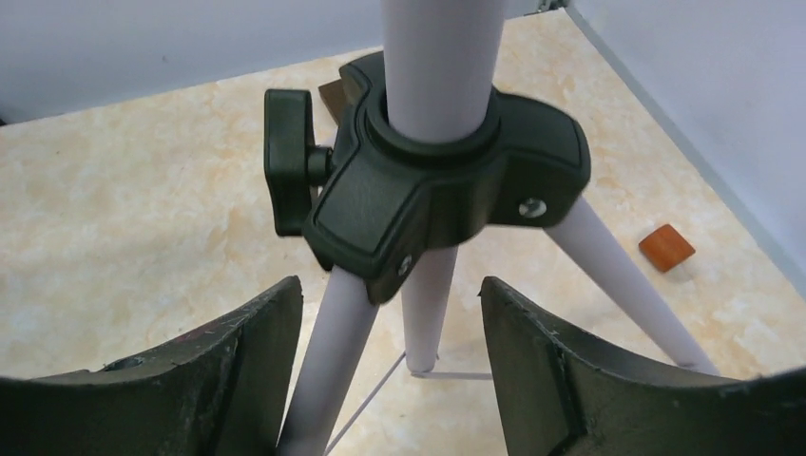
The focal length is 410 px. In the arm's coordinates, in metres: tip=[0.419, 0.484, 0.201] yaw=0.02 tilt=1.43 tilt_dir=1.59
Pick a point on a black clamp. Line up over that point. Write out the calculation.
Black clamp: pixel (412, 195)
Going straight down, the gripper lands at: (392, 287)
Gap right in the image ≈ 0.005 m
Gap up in the image ≈ -0.014 m (measured in the arm's xy plane; from this camera angle, the point appears above the landing spot)
Image right, in the arm's axes = (cos(yaw), sin(yaw)) = (cos(0.02), sin(0.02)) = (1.000, 0.020)
Image up, in the arm's axes = (-sin(yaw), cos(yaw)) = (-0.020, 1.000)
Move = gap right · image right + gap up · image up = 0.005 · (1.000, 0.020) + (-0.014) · (-0.020, 1.000) = (0.005, -0.014) m
New position = tip + move = (0.419, 0.484) + (0.005, -0.014) = (0.424, 0.470) m
Length of the move = √(0.005² + (-0.014)²) = 0.015 m
Lined up before moving (within 0.02 m)? 0.015 < 0.02, so yes
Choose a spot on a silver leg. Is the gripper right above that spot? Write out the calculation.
Silver leg: pixel (345, 317)
Going straight down, the gripper lands at: (392, 287)
Gap right in the image ≈ -0.010 m
Gap up in the image ≈ -0.031 m
Image right, in the arm's axes = (cos(yaw), sin(yaw)) = (cos(0.02), sin(0.02)) = (1.000, 0.020)
Image up, in the arm's axes = (-sin(yaw), cos(yaw)) = (-0.020, 1.000)
Move = gap right · image right + gap up · image up = -0.010 · (1.000, 0.020) + (-0.031) · (-0.020, 1.000) = (-0.009, -0.031) m
New position = tip + move = (0.419, 0.484) + (-0.009, -0.031) = (0.410, 0.453) m
Length of the move = √((-0.009)² + (-0.031)²) = 0.032 m
Lined up (within 0.02 m)? 0.032 ≥ 0.02, so no
